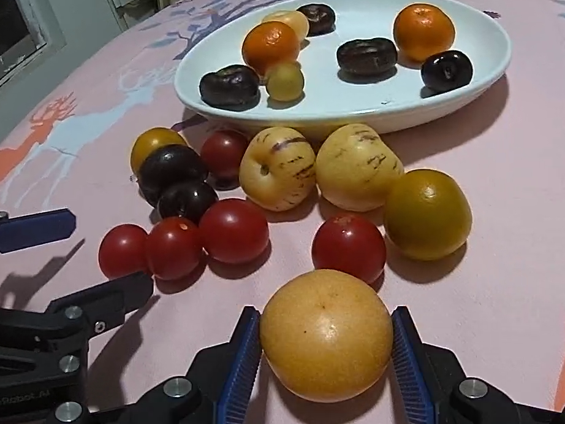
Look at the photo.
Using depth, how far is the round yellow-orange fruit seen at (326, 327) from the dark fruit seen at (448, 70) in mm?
176
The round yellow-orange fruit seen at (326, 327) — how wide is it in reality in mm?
39
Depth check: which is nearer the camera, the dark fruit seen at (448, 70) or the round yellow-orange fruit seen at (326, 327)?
round yellow-orange fruit
